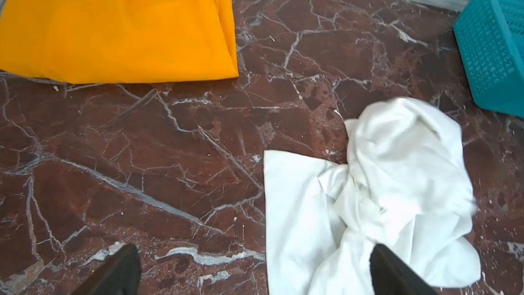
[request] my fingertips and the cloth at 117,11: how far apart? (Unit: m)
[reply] 0.353 metres.
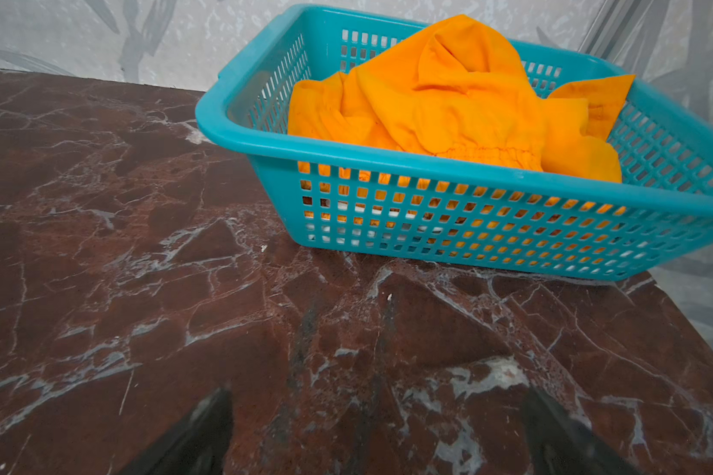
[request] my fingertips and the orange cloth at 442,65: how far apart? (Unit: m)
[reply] 0.306 metres.
